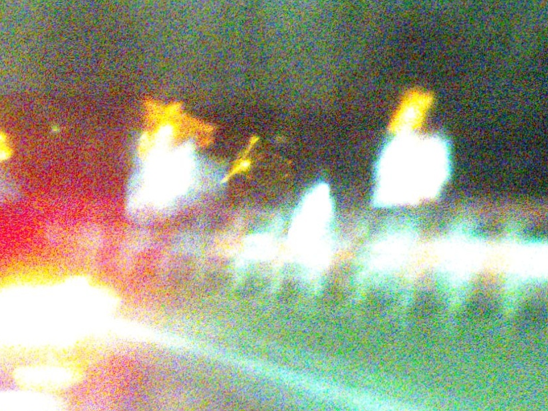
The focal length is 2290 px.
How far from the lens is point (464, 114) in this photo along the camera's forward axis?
993 inches

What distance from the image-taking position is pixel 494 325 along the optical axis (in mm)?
25062

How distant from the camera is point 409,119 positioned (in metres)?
25.3

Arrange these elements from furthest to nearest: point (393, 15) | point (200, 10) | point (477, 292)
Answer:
1. point (200, 10)
2. point (393, 15)
3. point (477, 292)

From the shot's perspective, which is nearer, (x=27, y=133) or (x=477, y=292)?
(x=477, y=292)

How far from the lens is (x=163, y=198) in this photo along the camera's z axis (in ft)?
107

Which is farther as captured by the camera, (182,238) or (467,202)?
(182,238)

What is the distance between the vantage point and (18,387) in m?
10.7

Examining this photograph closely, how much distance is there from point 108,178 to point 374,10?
27.3ft

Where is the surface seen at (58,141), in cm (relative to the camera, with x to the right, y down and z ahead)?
(-375, -111, 3995)

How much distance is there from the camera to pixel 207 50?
107 feet

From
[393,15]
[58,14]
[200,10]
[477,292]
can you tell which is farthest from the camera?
[58,14]

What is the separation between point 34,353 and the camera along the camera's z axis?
10790mm

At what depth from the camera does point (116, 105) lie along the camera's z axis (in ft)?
131

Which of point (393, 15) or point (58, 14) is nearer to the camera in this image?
point (393, 15)

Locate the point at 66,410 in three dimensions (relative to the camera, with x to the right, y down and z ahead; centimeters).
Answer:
(-97, 96, 1076)

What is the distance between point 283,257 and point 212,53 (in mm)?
5456

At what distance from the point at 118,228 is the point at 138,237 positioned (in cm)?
31

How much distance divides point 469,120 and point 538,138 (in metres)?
0.84

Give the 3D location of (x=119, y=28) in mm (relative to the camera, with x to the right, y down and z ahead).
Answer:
(-2203, -2505, 32597)

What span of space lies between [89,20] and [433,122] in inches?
334

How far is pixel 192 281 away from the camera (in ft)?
108

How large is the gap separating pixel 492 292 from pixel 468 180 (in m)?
3.05
